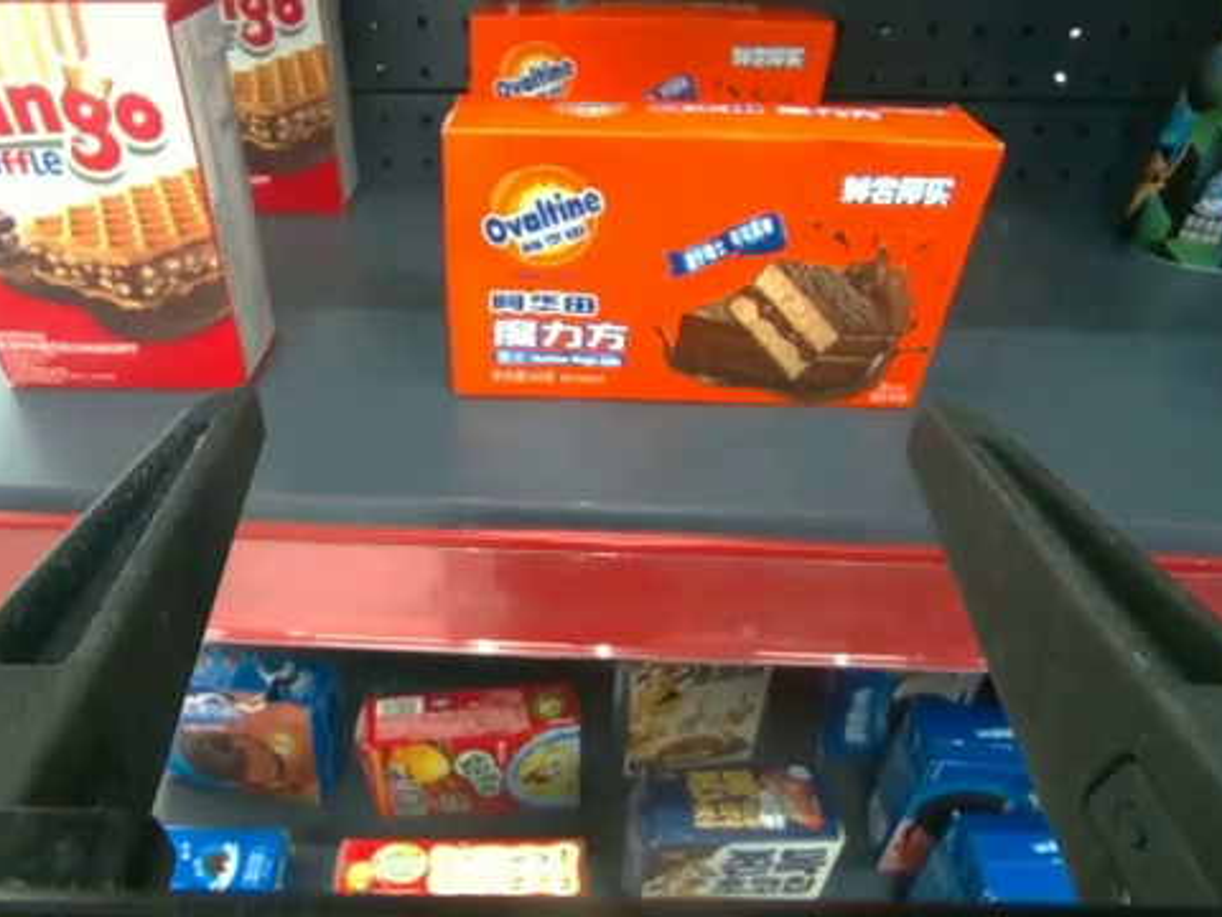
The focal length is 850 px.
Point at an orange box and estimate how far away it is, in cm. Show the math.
Pixel: (709, 250)
Endpoints: (446, 245), (963, 259)
Span in pixels = sqrt((963 - 446)^2 + (259 - 245)^2) = 517 px
True span ≈ 16.6 cm
Distance = focal length * true span / span in pixels = 850 * 16.6 / 517 = 27.3 cm
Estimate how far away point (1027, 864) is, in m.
0.462
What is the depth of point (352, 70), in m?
0.444
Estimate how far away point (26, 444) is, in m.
0.287
